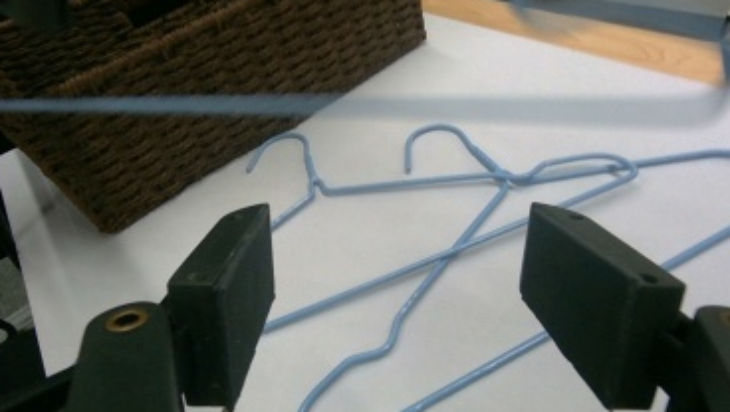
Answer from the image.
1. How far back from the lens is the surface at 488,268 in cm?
26.7 cm
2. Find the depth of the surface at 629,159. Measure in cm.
30.6 cm
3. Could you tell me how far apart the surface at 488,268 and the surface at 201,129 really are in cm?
25.6 cm
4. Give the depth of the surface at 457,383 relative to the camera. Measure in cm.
22.3 cm
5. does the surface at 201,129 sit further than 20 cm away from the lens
Yes
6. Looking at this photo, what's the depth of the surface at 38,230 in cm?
37.9 cm
